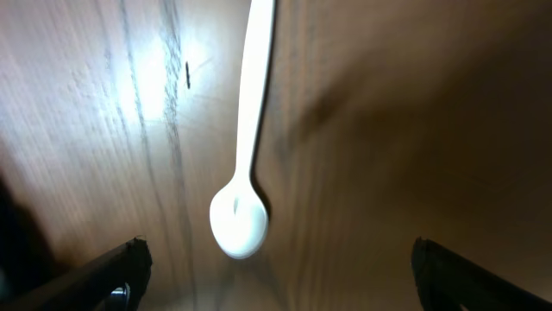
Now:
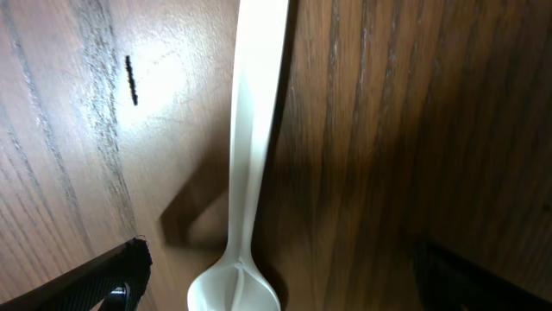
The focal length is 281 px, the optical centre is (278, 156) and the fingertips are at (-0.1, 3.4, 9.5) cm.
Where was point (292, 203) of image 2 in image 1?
[273, 147]
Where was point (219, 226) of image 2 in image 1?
[229, 161]
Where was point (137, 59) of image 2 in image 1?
[191, 63]
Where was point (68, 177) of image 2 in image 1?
[145, 130]
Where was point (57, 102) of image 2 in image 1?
[146, 85]
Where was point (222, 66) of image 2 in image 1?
[236, 69]
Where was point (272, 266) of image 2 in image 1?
[261, 187]
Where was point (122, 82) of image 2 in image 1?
[182, 75]
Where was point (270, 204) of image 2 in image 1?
[260, 147]
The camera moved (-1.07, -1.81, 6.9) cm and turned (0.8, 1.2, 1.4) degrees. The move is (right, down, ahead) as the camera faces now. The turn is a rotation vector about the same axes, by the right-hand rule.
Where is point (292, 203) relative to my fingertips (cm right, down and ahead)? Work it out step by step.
Match in image 1: (273, 147)
Lens distortion: small
Without the rotation = (273, 147) rotated by (-0.8, -1.2, -1.4) degrees = (267, 151)
Parallax in y = 151 - 203 = -52 px
Pixels from centre = 151 - 156 = -5 px
Depth = (focal length * move down - pixels from centre * move ahead) / parallax = (281 * (-1.81) - (-5) * 6.9) / (-52) = (-508.61 - (-34.5)) / (-52) = -474.11 / (-52) = 9.1 cm
Right of the camera = (x - centre x) * depth / focal length = (292 - 278) * 9.1 / 281 = 0.5 cm
Down from the camera = (y - centre y) * depth / focal length = (203 - 156) * 9.1 / 281 = 1.5 cm
From the fingertips = (right, down, depth) - fingertips = (0.5, 1.5, 9.1) - (-0.1, 3.4, 9.5) = (0.6, -1.9, -0.4) cm
If I closed now, would that point be between the fingertips? no
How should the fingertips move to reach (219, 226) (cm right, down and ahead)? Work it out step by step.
Match in image 1: (229, 161)
Lens distortion: small
Without the rotation = (229, 161) rotated by (-0.8, -1.2, -1.4) degrees = (223, 166)
Parallax in y = 166 - 226 = -60 px
Pixels from centre = 166 - 156 = 10 px
Depth = (focal length * move down - pixels from centre * move ahead) / parallax = (281 * (-1.81) - 10 * 6.9) / (-60) = (-508.61 - 69) / (-60) = -577.61 / (-60) = 9.6 cm
Right of the camera = (x - centre x) * depth / focal length = (219 - 278) * 9.6 / 281 = -2.0 cm
Down from the camera = (y - centre y) * depth / focal length = (226 - 156) * 9.6 / 281 = 2.4 cm
From the fingertips = (right, down, depth) - fingertips = (-2.0, 2.4, 9.6) - (-0.1, 3.4, 9.5) = (-1.9, -1.0, 0.1) cm
If I closed now, would that point be between the fingertips? maybe
